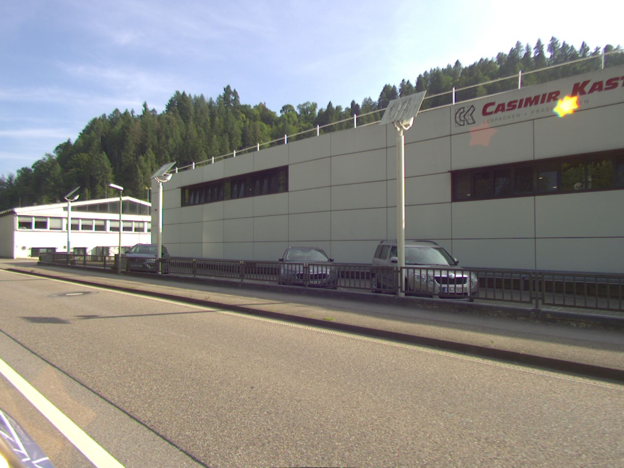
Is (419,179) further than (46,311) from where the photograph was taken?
Yes

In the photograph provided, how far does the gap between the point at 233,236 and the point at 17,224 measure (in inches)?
967

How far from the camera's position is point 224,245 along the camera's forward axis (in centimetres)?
2511

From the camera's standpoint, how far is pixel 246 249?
23.6m

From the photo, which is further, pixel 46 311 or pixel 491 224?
pixel 491 224

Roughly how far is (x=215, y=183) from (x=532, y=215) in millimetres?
19468

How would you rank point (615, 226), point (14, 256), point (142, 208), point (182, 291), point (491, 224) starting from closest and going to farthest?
point (182, 291), point (615, 226), point (491, 224), point (14, 256), point (142, 208)

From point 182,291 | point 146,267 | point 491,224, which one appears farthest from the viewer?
point 146,267

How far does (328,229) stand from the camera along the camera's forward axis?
1932 centimetres

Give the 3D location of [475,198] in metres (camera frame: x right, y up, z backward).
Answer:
(6.41, 1.34, -15.10)

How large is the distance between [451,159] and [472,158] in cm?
84

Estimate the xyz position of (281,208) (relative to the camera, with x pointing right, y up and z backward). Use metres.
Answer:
(-1.68, 1.40, -21.66)

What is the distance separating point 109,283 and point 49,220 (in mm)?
30071

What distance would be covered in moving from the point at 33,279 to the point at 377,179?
1559 centimetres

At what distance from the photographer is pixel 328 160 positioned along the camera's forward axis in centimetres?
1947

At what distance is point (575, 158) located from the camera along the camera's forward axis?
42.3 feet

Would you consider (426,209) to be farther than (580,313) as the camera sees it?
Yes

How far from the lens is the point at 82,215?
130 ft

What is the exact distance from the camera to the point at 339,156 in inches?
753

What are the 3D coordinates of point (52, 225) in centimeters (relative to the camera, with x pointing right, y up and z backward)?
(-2490, 82, -3776)

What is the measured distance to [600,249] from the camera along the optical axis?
12288 millimetres

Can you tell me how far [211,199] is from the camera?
27.0 meters

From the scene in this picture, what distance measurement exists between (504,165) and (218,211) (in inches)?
697
